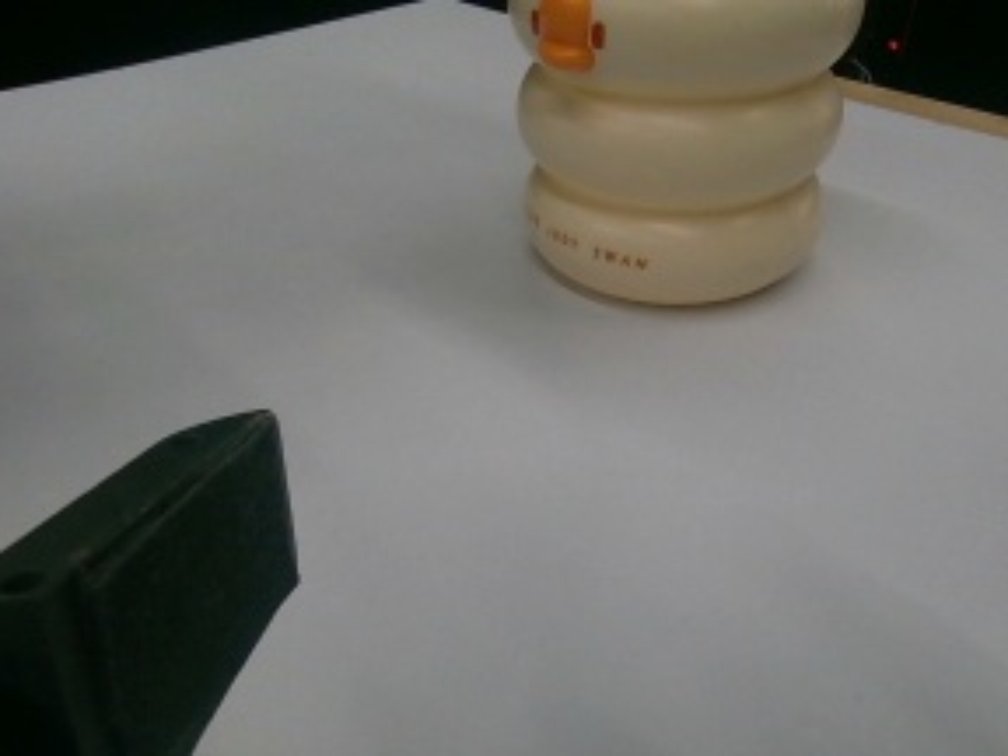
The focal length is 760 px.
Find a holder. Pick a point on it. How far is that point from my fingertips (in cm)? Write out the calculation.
Where the fingertips would meet: pixel (657, 478), depth ≈ 11.2 cm
Holder: pixel (673, 148), depth ≈ 20.3 cm
Forward = object depth - fingertip depth = 20.3 - 11.2 = 9.1 cm
Right of the fingertips ≈ 1.2 cm
Down from the fingertips ≈ -8.1 cm
Distance = sqrt(forward^2 + right^2 + down^2) = sqrt(9.1^2 + 1.2^2 + (-8.1)^2) = 12.2 cm
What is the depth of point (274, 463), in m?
0.09
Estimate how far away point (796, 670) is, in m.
0.15
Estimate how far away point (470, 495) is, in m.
0.18
